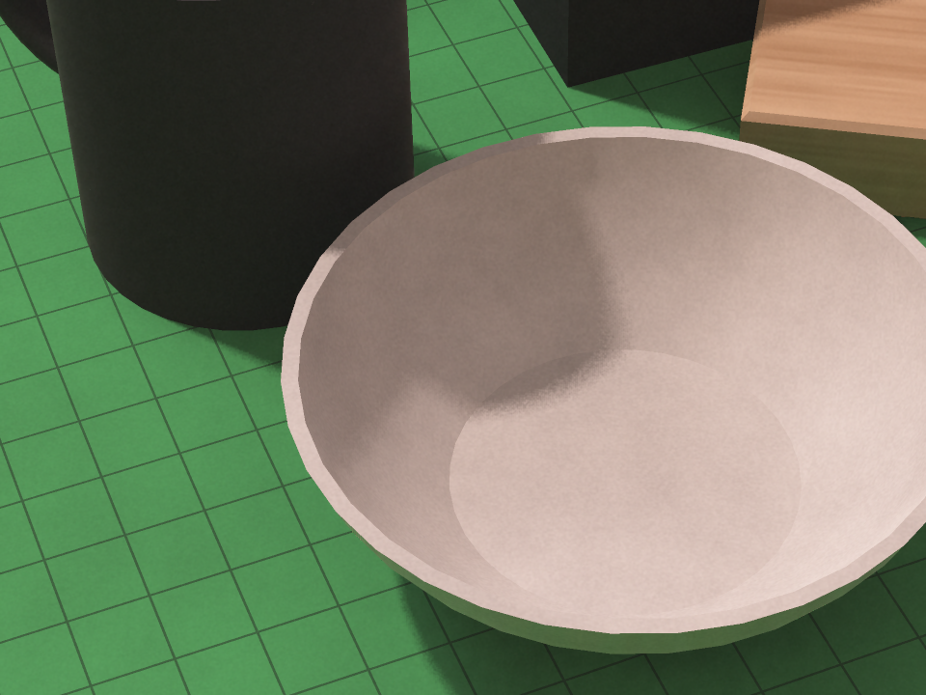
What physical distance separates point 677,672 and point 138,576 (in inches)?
3.85

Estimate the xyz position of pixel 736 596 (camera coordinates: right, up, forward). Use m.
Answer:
(0.048, -0.043, 0.451)

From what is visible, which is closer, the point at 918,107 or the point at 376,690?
the point at 376,690

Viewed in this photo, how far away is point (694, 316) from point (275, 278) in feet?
0.26

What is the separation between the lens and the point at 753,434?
48.0cm

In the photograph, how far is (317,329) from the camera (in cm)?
46.2

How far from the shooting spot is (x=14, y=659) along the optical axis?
0.45 m

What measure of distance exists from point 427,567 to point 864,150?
0.15 m

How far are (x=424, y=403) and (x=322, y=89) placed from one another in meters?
0.06

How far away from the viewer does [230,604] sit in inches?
18.09

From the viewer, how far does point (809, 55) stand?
1.720 ft

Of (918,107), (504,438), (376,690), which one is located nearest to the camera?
(376,690)

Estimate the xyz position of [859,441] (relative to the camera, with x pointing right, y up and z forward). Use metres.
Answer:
(0.072, -0.017, 0.468)

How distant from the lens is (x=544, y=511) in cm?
46.8

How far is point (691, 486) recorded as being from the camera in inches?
18.55

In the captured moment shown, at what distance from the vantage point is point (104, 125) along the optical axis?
18.88 inches

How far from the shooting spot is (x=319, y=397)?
1.496ft

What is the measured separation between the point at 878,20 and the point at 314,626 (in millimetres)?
178

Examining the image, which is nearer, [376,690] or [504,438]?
[376,690]

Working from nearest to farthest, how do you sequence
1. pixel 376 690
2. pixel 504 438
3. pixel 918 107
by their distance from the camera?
pixel 376 690 < pixel 504 438 < pixel 918 107

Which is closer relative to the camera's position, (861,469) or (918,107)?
(861,469)

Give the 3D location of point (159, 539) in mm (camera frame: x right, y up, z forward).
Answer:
(-55, -35, 470)

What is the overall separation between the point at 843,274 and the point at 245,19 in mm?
120
